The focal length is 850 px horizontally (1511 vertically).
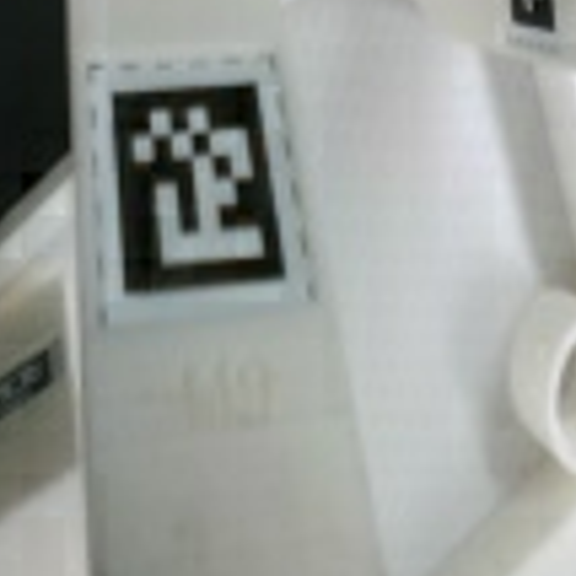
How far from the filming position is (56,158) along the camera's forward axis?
11.02 inches

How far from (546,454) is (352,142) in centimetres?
10.5

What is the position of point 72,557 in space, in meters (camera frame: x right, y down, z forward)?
(-0.042, 0.030, 0.165)

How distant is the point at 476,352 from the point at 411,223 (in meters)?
0.039

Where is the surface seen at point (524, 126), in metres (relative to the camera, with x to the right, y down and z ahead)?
(0.086, -0.034, 0.323)

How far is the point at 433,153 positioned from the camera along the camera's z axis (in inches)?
12.40

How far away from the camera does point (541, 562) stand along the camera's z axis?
31.7 centimetres

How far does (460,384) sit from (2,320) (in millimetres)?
171

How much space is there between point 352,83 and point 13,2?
118 mm

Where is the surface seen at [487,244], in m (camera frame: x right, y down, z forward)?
(0.073, -0.009, 0.324)

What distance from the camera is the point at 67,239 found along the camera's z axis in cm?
25.8

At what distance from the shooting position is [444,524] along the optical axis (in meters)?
0.333

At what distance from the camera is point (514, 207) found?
32.6 cm

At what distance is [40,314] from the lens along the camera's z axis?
0.774 ft

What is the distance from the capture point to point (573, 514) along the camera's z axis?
1.046 feet

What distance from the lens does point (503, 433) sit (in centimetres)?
33.5
